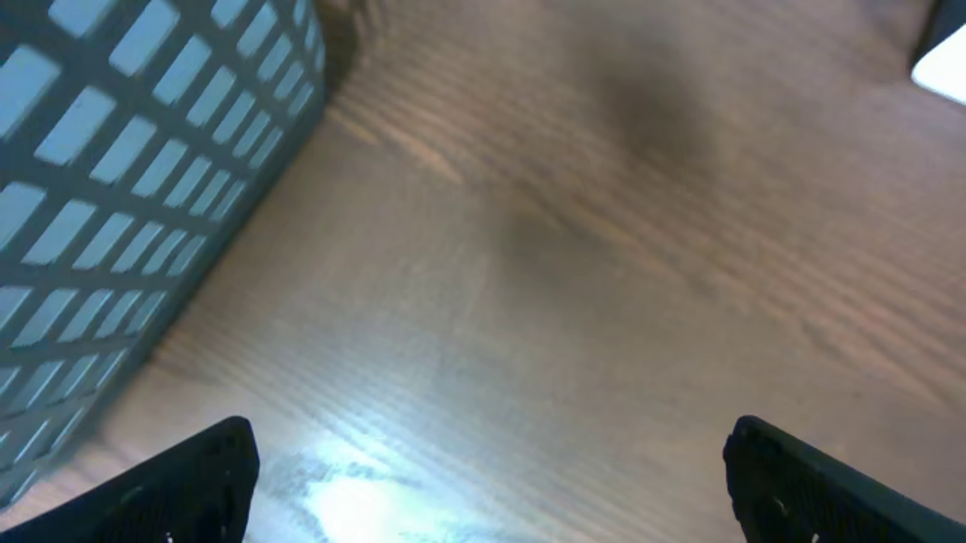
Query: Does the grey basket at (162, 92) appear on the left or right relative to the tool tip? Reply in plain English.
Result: Relative to the gripper, the grey basket at (162, 92) is on the left.
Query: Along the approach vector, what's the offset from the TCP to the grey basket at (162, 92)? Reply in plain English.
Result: The fingertips would come level with the grey basket at (162, 92) after a forward move of 11.7 cm.
